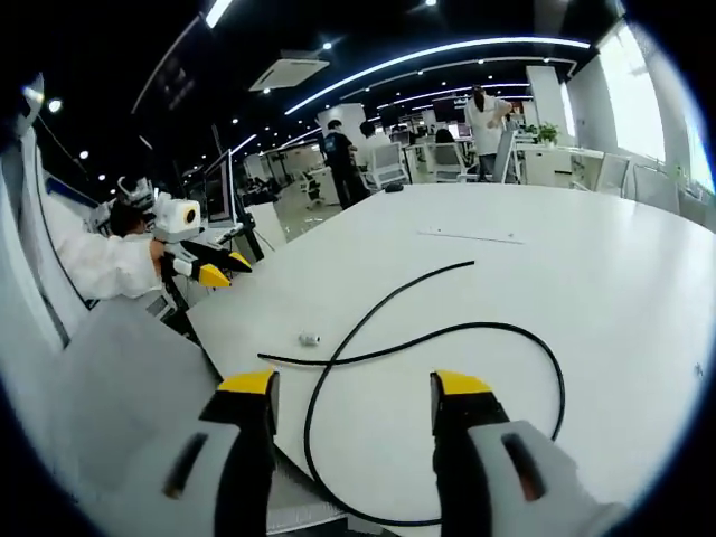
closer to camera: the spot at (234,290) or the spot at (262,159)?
the spot at (234,290)

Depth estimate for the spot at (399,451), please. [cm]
18.4 centimeters

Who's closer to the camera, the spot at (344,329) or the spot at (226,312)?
the spot at (344,329)

